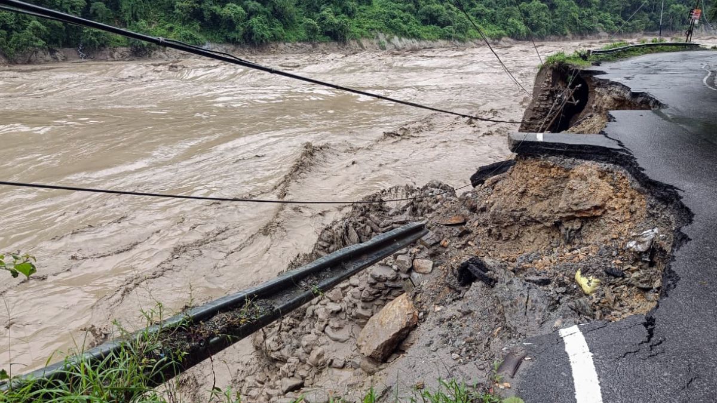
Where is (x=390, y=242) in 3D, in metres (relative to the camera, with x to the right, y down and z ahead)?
(0.39, 0.50, 4.89)

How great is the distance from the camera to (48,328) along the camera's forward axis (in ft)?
17.3

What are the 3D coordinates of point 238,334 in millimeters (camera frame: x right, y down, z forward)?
(-898, 994, 3039)

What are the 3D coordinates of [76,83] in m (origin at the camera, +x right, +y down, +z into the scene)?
(-13.11, -5.49, 18.83)

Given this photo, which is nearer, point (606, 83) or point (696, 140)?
point (696, 140)

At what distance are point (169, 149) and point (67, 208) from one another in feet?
12.2

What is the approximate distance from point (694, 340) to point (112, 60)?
28.7 meters

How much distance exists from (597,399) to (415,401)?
0.91 m

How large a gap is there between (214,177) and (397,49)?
27368mm

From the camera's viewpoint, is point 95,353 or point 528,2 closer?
point 95,353

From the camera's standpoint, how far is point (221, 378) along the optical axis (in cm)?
413

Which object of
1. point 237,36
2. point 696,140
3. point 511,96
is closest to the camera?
point 696,140

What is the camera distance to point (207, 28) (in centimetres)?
2816

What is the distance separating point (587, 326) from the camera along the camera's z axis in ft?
8.30

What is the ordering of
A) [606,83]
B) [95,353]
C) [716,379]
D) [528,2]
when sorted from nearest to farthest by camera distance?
[716,379] < [95,353] < [606,83] < [528,2]

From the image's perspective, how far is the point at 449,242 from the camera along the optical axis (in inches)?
198

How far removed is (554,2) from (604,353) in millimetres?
51878

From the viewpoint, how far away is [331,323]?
4371 mm

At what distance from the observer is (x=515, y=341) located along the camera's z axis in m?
2.64

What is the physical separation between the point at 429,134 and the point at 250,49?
64.7 ft

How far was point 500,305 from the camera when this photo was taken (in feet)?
10.1

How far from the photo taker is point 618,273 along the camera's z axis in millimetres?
2957

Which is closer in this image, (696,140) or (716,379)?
(716,379)
